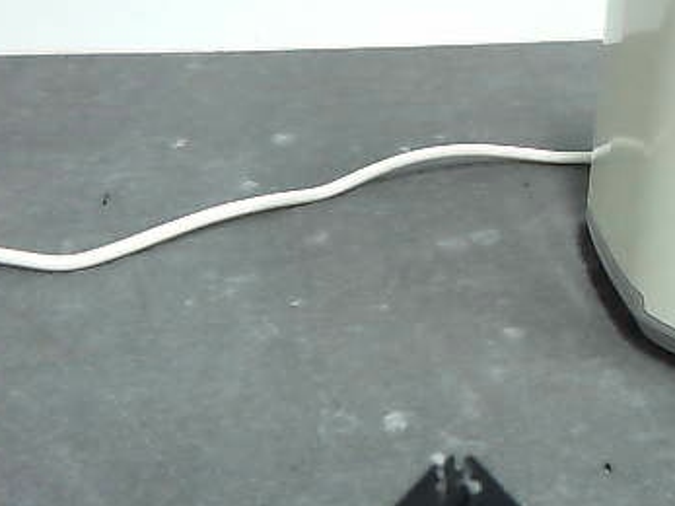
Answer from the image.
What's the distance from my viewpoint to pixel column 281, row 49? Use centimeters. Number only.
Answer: 75
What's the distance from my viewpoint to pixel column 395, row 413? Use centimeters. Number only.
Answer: 33
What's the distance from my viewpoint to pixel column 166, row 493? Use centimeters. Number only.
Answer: 30
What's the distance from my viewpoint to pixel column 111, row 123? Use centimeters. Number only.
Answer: 61
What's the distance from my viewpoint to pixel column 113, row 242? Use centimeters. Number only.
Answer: 47
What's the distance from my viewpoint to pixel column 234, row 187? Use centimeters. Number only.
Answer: 52
